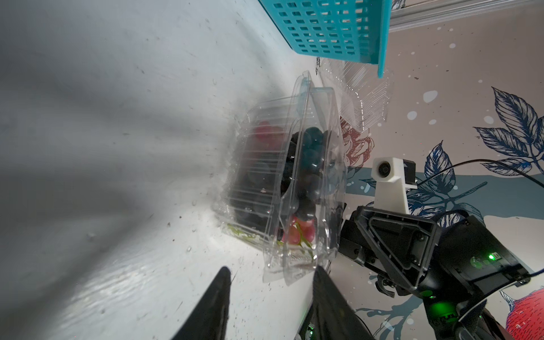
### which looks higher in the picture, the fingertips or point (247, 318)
the fingertips

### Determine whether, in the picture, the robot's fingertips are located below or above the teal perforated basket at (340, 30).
below

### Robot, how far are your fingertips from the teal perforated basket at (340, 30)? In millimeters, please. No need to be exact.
195

